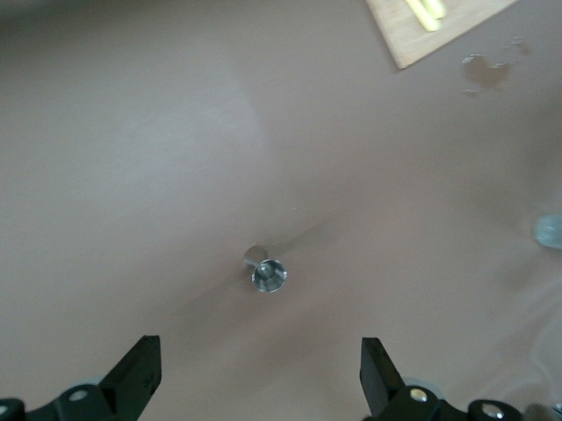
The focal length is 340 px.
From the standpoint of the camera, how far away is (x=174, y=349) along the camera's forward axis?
0.568m

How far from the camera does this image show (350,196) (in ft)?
2.042

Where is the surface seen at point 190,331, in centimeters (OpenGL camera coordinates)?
(-15.7, -19.9, -57.2)

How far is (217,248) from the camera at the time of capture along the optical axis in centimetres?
57.0

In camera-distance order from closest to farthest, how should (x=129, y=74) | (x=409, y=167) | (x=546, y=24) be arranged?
1. (x=129, y=74)
2. (x=409, y=167)
3. (x=546, y=24)

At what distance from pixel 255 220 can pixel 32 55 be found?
15.80 inches

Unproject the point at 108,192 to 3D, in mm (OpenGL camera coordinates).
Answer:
(-270, 34, -520)

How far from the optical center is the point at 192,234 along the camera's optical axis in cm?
55.8

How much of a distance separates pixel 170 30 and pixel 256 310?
0.478m

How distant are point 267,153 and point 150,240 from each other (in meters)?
0.238

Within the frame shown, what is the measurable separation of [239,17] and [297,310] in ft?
1.660

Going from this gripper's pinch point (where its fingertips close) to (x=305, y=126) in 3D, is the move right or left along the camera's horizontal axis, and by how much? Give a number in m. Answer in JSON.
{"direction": "right", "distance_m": 0.047}

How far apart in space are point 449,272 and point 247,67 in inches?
21.86

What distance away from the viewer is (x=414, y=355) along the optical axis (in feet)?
2.272

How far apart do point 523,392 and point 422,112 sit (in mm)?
683

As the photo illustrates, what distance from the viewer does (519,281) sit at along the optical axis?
0.743 meters

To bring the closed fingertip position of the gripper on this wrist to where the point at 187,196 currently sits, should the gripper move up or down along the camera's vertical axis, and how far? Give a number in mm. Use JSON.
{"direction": "up", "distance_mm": 92}

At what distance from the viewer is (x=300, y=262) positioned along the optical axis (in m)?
0.611

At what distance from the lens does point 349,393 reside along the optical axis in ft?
2.173

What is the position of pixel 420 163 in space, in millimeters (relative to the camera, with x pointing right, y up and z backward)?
(261, 98, -651)

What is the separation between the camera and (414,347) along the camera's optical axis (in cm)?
69.1

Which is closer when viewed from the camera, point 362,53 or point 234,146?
point 234,146

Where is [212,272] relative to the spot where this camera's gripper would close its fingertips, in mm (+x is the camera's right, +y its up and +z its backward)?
(-111, -35, -408)

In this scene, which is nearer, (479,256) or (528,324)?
(479,256)

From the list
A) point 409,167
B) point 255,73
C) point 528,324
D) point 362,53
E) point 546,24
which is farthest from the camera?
point 528,324

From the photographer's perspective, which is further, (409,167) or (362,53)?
(409,167)

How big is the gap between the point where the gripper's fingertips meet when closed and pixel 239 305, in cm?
44.1
